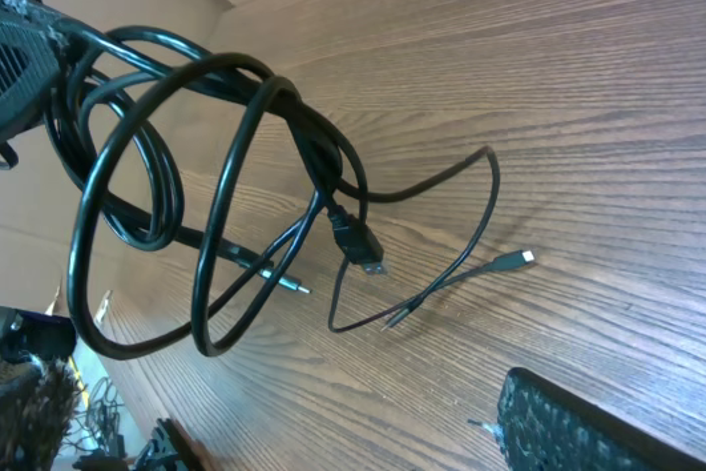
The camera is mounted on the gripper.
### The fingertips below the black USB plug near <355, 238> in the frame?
Yes.

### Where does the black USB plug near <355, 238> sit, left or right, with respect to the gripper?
Looks like right.

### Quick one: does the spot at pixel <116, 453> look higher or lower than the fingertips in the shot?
In the shot, the spot at pixel <116, 453> appears lower than the fingertips.

